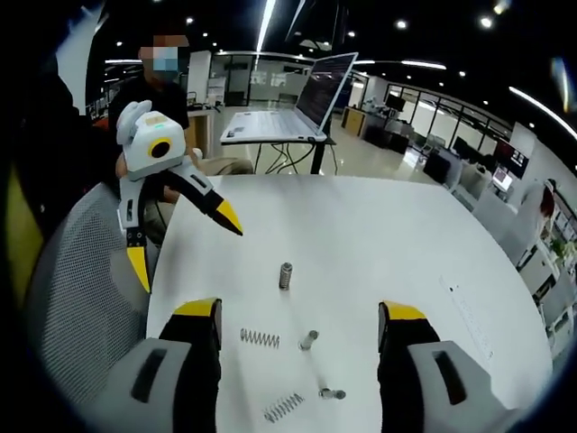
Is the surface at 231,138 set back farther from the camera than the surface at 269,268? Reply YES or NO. YES
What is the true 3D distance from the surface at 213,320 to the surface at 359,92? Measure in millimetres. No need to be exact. Approximately 6528 mm
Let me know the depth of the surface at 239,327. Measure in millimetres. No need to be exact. Approximately 224 mm
